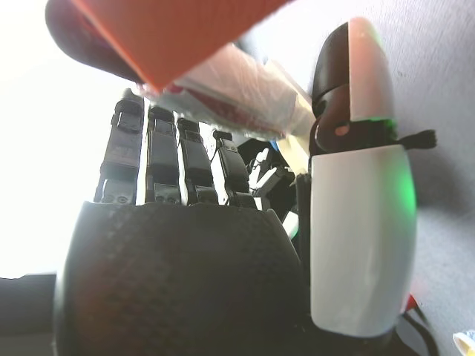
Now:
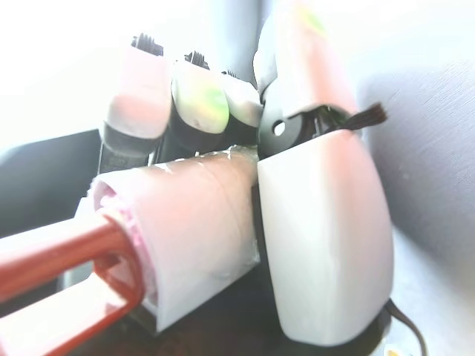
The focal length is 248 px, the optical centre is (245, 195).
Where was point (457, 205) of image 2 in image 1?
[421, 160]
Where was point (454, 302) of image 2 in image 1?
out of view
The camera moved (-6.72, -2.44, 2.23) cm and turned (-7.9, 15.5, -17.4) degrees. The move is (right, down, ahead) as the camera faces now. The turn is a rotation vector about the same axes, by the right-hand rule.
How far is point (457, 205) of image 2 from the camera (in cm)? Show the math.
Match in image 1: (421, 160)
Lens distortion: too large to triangulate
Estimated depth: about 16.2 cm
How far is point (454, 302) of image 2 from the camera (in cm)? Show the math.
Match in image 1: out of view, so can't triangulate
Estimated depth: about 18.2 cm
